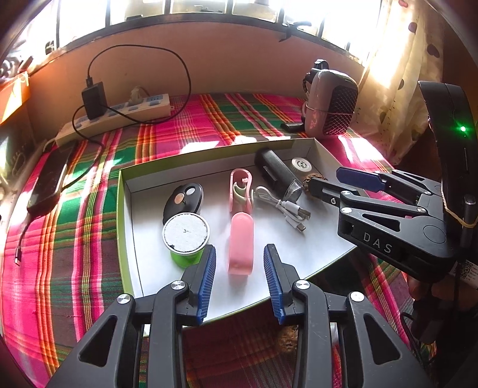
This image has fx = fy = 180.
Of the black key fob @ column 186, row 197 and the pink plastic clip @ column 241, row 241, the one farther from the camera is the black key fob.
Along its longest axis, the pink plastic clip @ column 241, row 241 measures 1.9in.
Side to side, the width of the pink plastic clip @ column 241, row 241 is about 0.7in.
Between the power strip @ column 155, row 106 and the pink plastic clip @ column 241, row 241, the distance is 11.3in.
